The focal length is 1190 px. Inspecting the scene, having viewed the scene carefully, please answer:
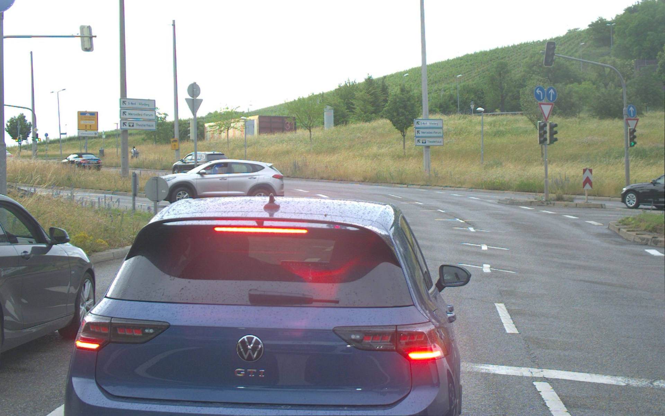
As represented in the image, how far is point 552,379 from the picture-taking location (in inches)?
382

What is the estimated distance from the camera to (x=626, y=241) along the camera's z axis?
88.9 feet

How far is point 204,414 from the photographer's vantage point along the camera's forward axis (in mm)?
4710

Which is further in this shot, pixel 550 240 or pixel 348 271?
pixel 550 240

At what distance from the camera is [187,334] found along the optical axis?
4756mm

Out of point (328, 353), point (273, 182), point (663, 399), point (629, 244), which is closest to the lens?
point (328, 353)

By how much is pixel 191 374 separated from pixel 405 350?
86 centimetres

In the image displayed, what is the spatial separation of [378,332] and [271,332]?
43cm

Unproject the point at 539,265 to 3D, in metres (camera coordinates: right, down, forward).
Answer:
(3.79, 1.11, 21.46)

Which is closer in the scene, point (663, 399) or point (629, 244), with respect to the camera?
point (663, 399)

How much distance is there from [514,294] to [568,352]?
5.34m

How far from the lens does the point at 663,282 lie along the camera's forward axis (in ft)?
62.2

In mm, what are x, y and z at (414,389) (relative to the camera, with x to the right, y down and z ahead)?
(335, 737, 4733)

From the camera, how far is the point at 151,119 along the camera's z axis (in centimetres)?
5875

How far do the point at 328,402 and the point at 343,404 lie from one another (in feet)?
0.22

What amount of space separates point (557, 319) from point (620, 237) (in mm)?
14720

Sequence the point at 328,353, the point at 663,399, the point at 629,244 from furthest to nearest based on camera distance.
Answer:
the point at 629,244 → the point at 663,399 → the point at 328,353

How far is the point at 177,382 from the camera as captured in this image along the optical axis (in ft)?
15.6

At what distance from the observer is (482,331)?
12.6 m

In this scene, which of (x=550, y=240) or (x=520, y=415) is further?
(x=550, y=240)

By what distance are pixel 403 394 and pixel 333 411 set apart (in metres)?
0.29

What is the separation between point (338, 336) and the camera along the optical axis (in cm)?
474

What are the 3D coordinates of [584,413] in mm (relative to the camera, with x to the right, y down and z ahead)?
(1750, 1432, 8178)
